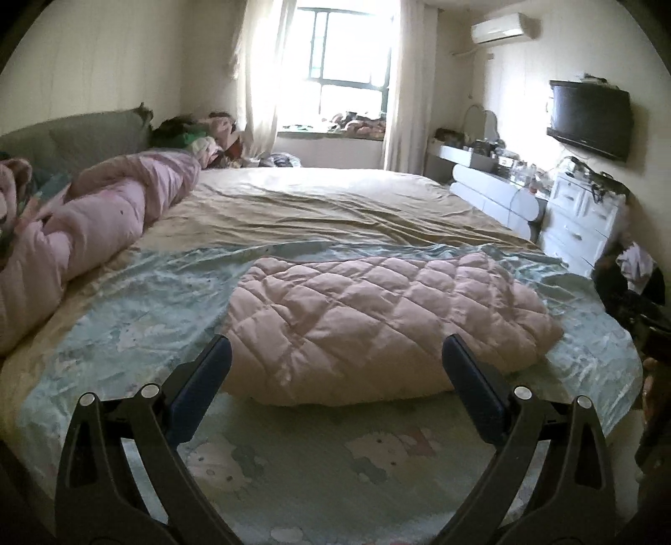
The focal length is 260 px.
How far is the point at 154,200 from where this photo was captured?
0.778 metres

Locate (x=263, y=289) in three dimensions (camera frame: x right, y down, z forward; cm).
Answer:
(-10.7, 3.4, 37.3)

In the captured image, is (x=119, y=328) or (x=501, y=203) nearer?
(x=119, y=328)

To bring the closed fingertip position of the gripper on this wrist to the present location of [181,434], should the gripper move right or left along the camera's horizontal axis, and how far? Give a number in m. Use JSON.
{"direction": "left", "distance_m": 0.051}

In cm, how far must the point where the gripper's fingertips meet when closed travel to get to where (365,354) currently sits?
16.9

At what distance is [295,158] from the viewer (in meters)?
2.526

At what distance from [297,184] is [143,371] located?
1193 millimetres

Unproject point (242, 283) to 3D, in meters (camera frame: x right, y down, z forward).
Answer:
(-0.141, 0.026, 0.375)

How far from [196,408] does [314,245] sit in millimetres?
637

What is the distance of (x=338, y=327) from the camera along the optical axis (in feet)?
1.001

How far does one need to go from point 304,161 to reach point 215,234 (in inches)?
89.85

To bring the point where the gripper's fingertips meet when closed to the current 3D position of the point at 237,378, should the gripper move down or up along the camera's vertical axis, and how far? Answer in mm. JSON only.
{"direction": "down", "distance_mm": 85}

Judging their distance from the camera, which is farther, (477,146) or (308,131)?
(308,131)

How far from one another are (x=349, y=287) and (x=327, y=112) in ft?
10.750

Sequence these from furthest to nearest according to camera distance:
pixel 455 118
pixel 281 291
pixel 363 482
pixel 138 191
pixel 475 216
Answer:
pixel 455 118
pixel 475 216
pixel 138 191
pixel 281 291
pixel 363 482

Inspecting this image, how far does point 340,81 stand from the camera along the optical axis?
2829 millimetres

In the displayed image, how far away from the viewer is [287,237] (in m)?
0.750

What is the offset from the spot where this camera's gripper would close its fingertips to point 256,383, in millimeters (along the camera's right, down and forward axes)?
(-85, 92, 119)

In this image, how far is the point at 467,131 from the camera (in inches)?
98.79

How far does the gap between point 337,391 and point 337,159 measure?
288.5 cm

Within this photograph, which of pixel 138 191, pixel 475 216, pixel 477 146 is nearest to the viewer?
pixel 138 191

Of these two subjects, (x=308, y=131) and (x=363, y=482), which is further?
(x=308, y=131)

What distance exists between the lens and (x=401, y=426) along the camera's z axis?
280 millimetres

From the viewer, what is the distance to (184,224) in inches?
31.75

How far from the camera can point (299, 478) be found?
0.700ft

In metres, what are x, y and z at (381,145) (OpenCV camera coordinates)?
(0.546, -1.416, 2.760)

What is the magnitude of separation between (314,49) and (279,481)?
12.895 feet
